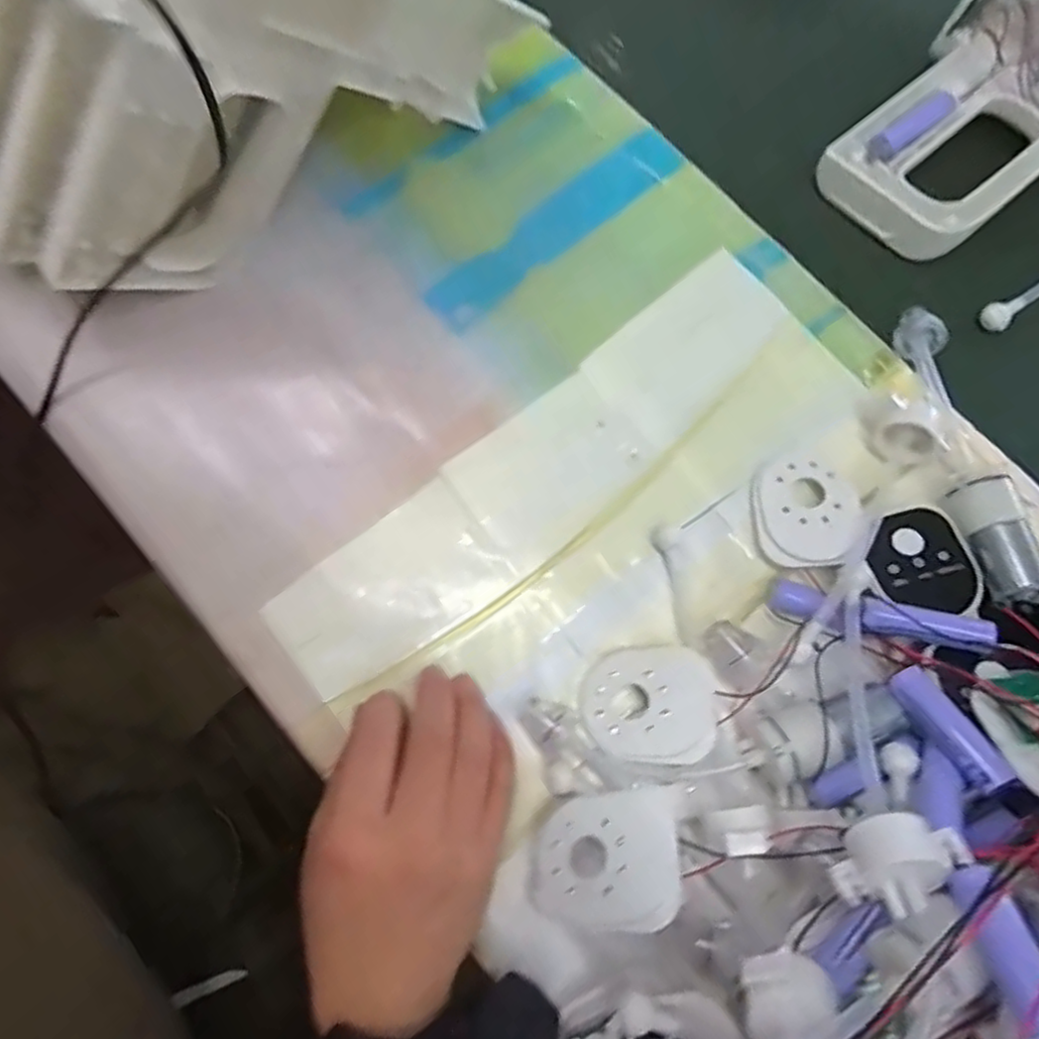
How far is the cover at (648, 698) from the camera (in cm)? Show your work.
Edges: (577, 705), (718, 705)
Real size: about 6.2 cm
Size in the image = 718 - 577 = 141 px
Focal length: about 680 px
Depth = focal length * real size / size in the image = 680 * 6.2 / 141 = 29.9 cm
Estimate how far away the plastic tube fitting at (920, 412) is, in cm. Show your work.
Edges: (940, 319), (885, 462)
Real size: about 7.7 cm
Size in the image = sqrt((940 - 885)^2 + (462 - 319)^2) = 153 px
Depth = focal length * real size / size in the image = 680 * 7.7 / 153 = 34.2 cm
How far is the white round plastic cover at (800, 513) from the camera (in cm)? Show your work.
Edges: (750, 511), (862, 511)
Real size: about 5.2 cm
Size in the image = 862 - 750 = 112 px
Depth = focal length * real size / size in the image = 680 * 5.2 / 112 = 31.6 cm
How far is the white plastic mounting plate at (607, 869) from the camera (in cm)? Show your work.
Edges: (532, 862), (680, 862)
Real size: about 5.9 cm
Size in the image = 680 - 532 = 148 px
Depth = focal length * real size / size in the image = 680 * 5.9 / 148 = 27.1 cm
